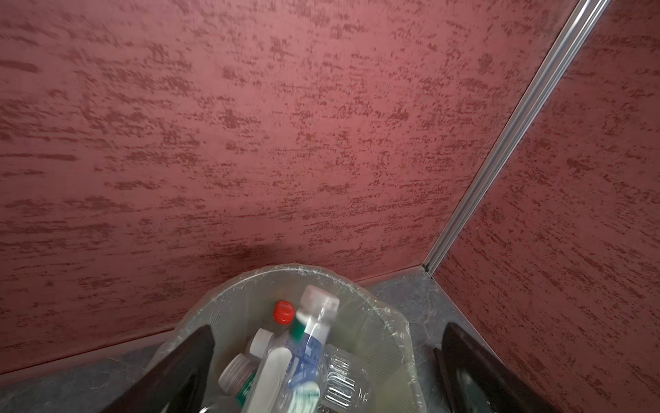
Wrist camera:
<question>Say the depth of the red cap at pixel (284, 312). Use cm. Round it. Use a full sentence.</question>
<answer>Seen from the camera, the red cap at pixel (284, 312) lies at a depth of 33 centimeters.</answer>
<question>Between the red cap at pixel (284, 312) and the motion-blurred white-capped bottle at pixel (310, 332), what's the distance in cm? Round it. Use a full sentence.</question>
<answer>The distance separating the red cap at pixel (284, 312) and the motion-blurred white-capped bottle at pixel (310, 332) is roughly 5 centimeters.</answer>
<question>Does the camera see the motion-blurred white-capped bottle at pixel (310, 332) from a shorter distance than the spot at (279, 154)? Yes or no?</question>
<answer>yes</answer>
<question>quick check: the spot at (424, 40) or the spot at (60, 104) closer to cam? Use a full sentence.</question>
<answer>The nearer to the camera, of the spot at (424, 40) and the spot at (60, 104), is the spot at (60, 104).</answer>
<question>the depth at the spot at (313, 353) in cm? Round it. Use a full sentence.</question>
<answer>Seen from the camera, the spot at (313, 353) lies at a depth of 30 centimeters.</answer>
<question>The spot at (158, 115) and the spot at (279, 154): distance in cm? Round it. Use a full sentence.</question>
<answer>The 3D distance between the spot at (158, 115) and the spot at (279, 154) comes to 16 centimeters.</answer>
